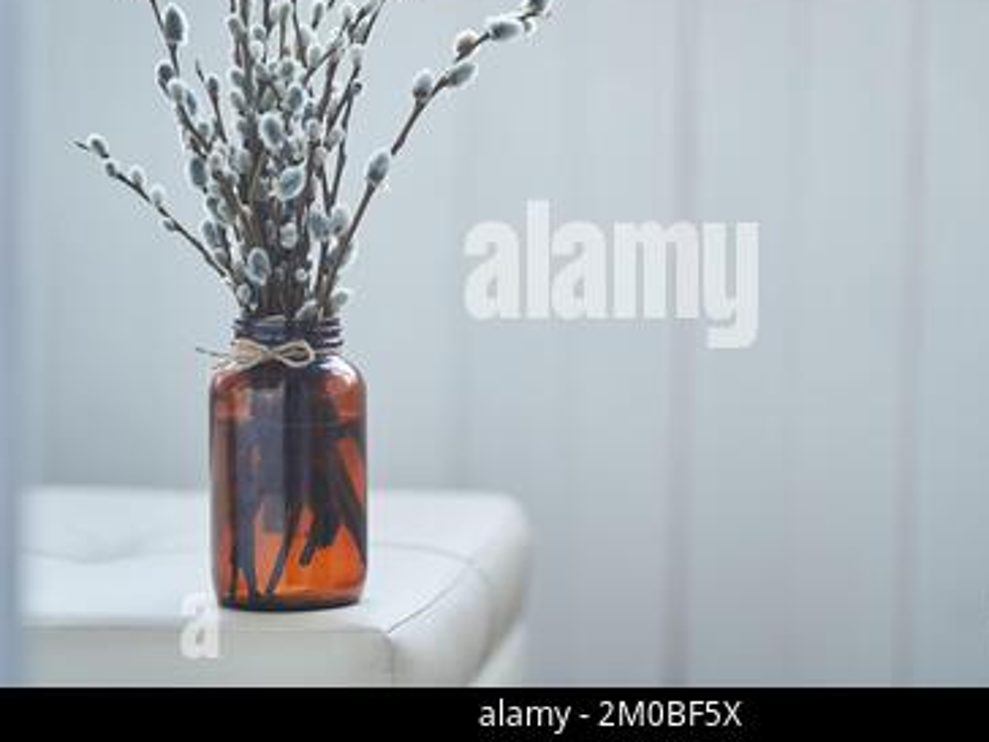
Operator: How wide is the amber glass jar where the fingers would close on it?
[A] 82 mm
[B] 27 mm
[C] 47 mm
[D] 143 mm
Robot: A
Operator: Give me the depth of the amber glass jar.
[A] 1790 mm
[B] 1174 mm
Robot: B
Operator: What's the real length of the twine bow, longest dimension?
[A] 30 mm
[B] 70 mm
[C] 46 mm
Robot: B
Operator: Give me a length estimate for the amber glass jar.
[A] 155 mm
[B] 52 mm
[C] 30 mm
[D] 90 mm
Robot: A
